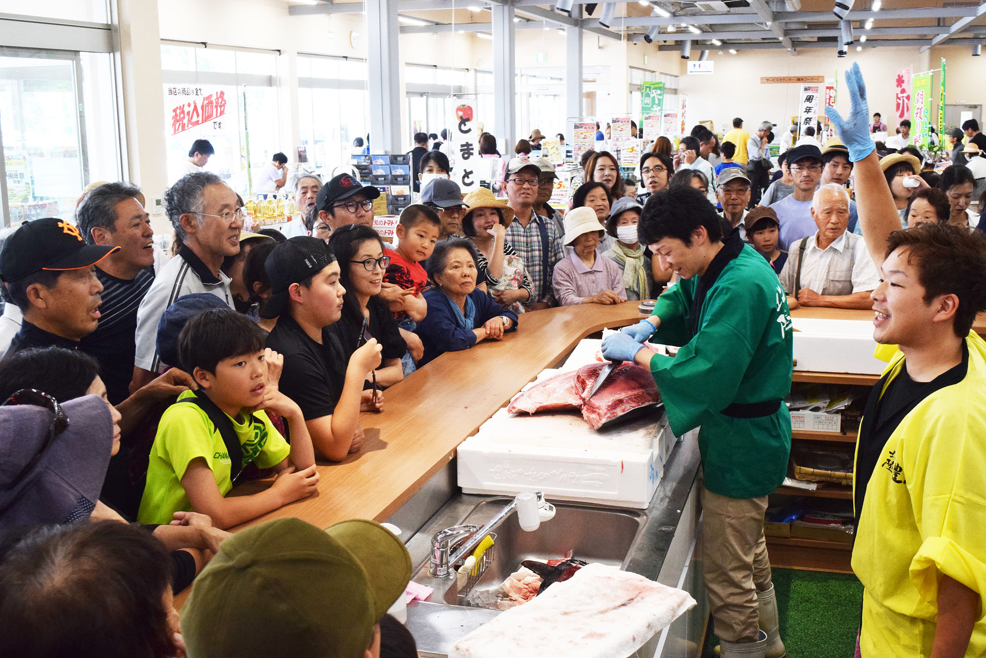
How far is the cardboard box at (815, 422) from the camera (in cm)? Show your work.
Endpoints: (791, 419), (841, 422)
Physical span ~ 24.4 cm
Span in the image = sqrt((841 - 791)**2 + (422 - 419)**2) = 50 px
Focal length ~ 800 px
Distance = focal length * physical span / span in the image = 800 * 24.4 / 50 = 390.4 cm
